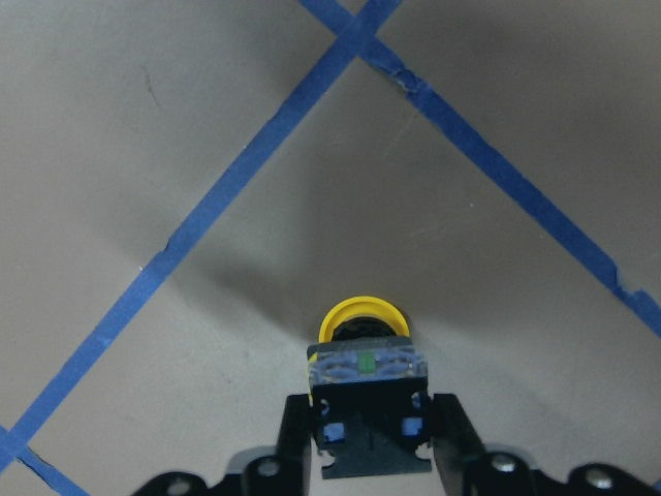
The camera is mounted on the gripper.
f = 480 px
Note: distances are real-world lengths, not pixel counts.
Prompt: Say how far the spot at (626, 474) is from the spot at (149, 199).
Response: ~18.5 cm

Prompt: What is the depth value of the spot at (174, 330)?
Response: ~21.0 cm

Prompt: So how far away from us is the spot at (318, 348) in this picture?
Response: ~16.5 cm

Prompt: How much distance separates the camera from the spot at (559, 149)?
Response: ~19.5 cm

